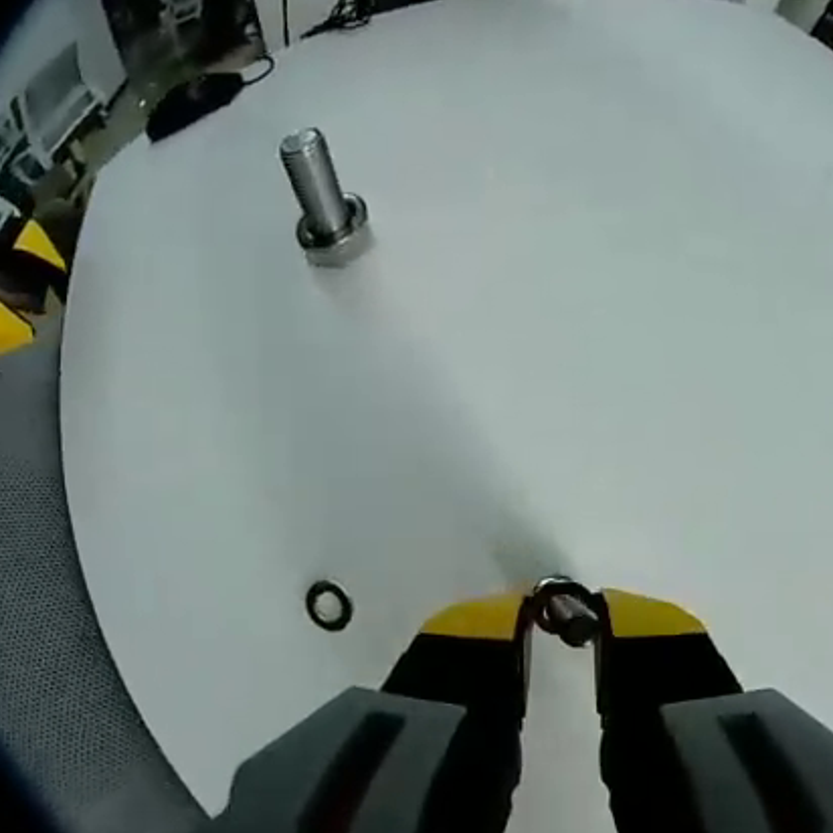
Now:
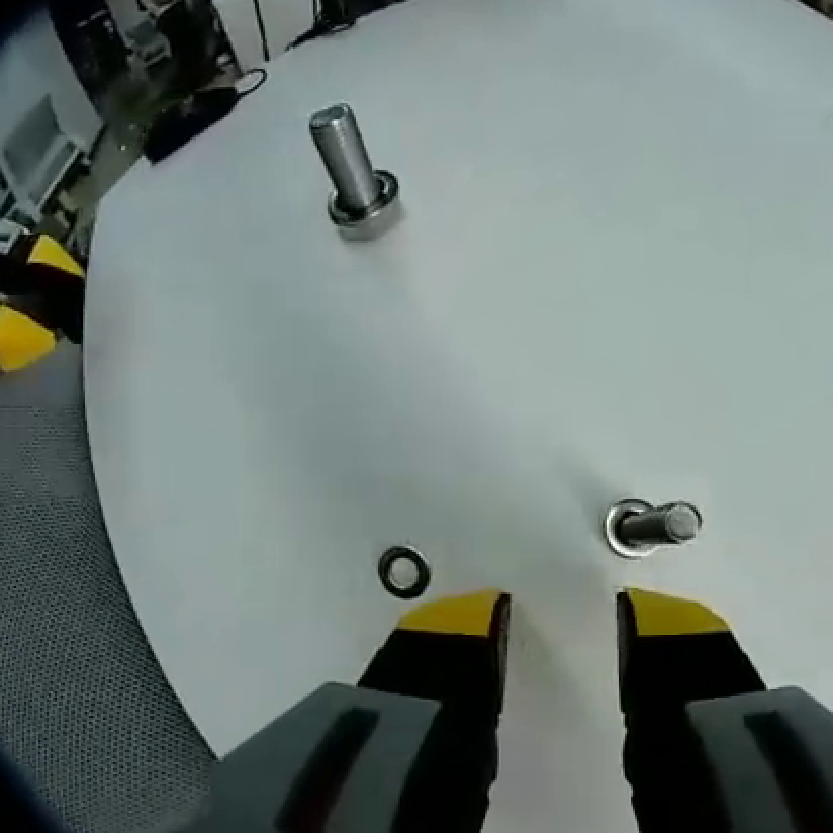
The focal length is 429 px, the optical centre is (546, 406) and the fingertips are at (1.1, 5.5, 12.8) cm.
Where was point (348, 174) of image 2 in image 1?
[316, 201]
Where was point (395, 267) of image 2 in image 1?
[361, 296]
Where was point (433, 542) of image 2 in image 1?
[362, 575]
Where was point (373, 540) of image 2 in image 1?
[306, 573]
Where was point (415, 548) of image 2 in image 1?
[339, 584]
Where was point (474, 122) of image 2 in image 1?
[459, 146]
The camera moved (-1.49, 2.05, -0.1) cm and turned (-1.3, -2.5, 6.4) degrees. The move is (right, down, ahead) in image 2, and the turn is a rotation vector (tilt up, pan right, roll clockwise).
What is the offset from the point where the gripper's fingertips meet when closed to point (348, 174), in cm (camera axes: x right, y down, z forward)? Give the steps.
In image 1: (316, 201)
Lens distortion: too large to triangulate
Depth by eye ~ 15.4 cm
Right of the camera ~ -8.7 cm
Down from the camera ~ -10.2 cm
Offset = (right, down, depth) - fingertips = (-8.7, -10.2, 15.4) - (1.1, 5.5, 12.8) = (-9.8, -15.7, 2.6) cm
If I closed now, would that point be between the fingertips? no
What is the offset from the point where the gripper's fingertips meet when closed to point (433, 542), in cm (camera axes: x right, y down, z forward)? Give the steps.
In image 1: (362, 575)
Lens distortion: too large to triangulate
Depth by eye ~ 14.4 cm
Right of the camera ~ -4.0 cm
Down from the camera ~ 4.9 cm
Offset = (right, down, depth) - fingertips = (-4.0, 4.9, 14.4) - (1.1, 5.5, 12.8) = (-5.1, -0.6, 1.6) cm
If I closed now, would that point be between the fingertips? no
